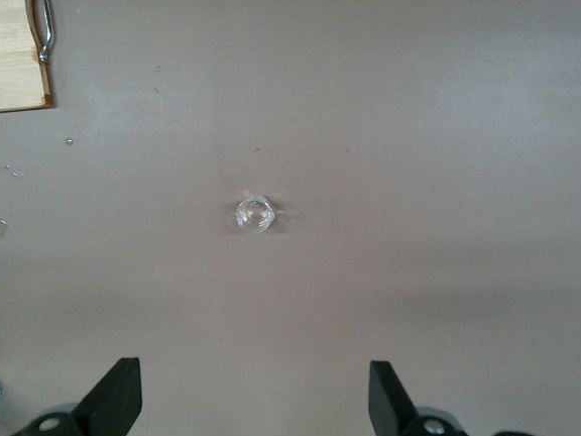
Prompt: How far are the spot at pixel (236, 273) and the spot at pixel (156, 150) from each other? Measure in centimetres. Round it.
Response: 22 cm

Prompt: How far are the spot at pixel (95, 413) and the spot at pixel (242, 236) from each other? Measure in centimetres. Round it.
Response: 48 cm

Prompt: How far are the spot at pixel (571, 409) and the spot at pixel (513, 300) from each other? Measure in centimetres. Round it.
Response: 22 cm

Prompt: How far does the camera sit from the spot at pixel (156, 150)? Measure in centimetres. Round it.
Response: 57 cm

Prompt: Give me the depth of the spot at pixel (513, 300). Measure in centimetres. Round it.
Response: 60 cm

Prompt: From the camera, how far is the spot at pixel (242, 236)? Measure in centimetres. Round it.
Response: 59 cm

